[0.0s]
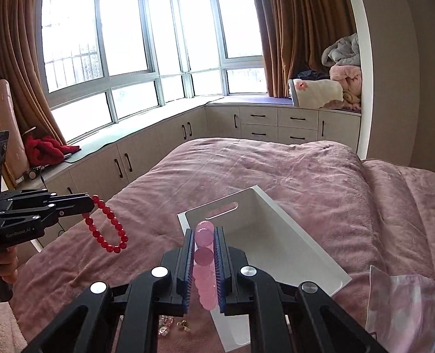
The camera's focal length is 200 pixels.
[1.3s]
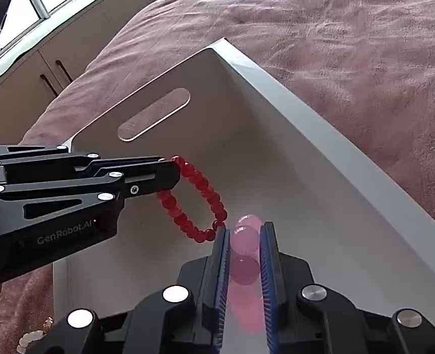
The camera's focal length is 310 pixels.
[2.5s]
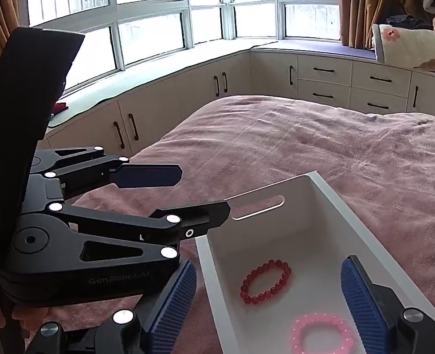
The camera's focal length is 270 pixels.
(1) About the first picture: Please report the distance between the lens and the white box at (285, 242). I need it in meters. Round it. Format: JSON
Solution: {"value_m": 0.34}
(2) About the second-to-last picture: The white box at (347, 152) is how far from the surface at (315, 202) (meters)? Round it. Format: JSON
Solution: {"value_m": 0.09}
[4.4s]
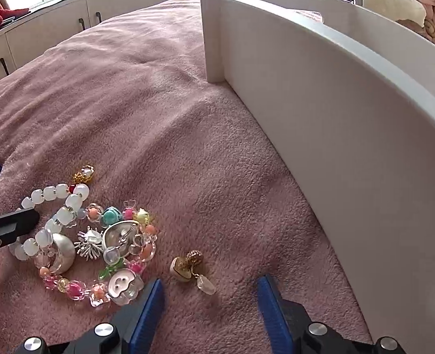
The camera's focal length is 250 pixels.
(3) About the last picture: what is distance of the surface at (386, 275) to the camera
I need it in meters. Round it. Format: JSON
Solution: {"value_m": 0.08}
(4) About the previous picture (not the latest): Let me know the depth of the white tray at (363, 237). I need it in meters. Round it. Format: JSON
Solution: {"value_m": 0.25}
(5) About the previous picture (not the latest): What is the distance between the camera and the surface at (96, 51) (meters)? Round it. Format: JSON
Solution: {"value_m": 1.54}
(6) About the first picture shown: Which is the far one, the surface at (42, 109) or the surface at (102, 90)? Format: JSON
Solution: {"value": "surface at (102, 90)"}
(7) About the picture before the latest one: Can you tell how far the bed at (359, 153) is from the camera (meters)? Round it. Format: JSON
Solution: {"value_m": 0.53}
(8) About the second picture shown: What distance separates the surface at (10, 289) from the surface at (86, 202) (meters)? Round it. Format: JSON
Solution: {"value_m": 0.31}
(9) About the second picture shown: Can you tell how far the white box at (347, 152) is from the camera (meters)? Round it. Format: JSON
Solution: {"value_m": 0.13}
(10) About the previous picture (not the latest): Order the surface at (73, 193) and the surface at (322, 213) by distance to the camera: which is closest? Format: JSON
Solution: {"value": "surface at (73, 193)"}
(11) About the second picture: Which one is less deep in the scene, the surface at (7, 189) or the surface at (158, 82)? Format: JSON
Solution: {"value": "surface at (7, 189)"}
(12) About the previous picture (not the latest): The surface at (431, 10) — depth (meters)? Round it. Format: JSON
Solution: {"value_m": 1.09}
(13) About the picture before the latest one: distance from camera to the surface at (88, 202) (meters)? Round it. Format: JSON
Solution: {"value_m": 0.58}
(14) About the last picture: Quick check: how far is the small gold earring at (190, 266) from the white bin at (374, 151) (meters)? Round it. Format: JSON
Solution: {"value_m": 0.10}
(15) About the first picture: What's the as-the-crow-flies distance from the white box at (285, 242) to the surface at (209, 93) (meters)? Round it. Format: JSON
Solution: {"value_m": 2.47}
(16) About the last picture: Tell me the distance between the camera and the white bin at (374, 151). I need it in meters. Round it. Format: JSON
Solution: {"value_m": 0.07}
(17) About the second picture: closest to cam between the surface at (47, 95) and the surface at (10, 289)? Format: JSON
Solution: {"value": "surface at (10, 289)"}
